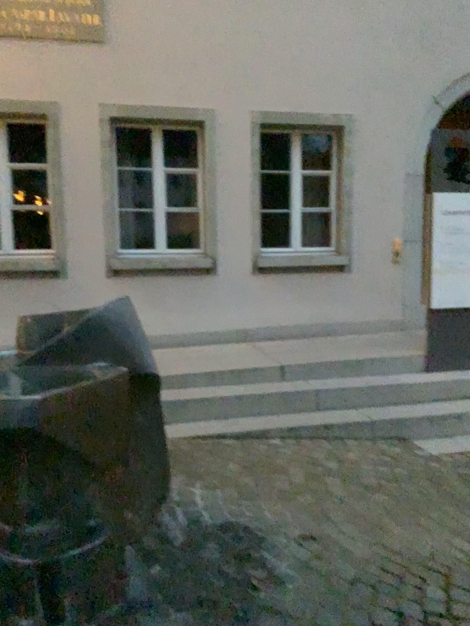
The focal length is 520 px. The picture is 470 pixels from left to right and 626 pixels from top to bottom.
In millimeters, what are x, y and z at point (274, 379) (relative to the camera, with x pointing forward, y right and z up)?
(4188, 321, -584)

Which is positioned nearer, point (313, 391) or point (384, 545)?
point (384, 545)

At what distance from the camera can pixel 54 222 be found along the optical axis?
4.99 meters

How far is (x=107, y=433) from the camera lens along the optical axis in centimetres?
192

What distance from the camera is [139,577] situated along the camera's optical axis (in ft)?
6.48

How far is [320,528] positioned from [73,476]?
1.25m

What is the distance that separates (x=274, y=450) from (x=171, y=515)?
3.48ft

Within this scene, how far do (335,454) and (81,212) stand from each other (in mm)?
3233

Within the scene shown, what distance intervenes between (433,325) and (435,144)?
152 centimetres

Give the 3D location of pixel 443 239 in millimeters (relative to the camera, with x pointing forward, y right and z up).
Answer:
(4324, 1728, 550)

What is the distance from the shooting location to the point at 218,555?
215 centimetres

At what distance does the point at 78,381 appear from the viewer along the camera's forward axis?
6.24 ft

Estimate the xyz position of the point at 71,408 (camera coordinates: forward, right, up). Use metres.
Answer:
(1.72, -0.54, -0.34)

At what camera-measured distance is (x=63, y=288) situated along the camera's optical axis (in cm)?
495

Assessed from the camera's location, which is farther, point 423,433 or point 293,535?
point 423,433

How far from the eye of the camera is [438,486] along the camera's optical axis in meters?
3.04

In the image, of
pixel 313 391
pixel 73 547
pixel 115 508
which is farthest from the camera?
pixel 313 391

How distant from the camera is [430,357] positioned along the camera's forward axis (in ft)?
14.6

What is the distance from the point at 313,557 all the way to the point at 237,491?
0.64 metres

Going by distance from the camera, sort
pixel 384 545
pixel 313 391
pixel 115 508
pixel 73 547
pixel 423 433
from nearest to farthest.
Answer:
pixel 73 547 → pixel 115 508 → pixel 384 545 → pixel 423 433 → pixel 313 391

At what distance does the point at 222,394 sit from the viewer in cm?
389

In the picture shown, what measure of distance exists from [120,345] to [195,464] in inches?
50.1
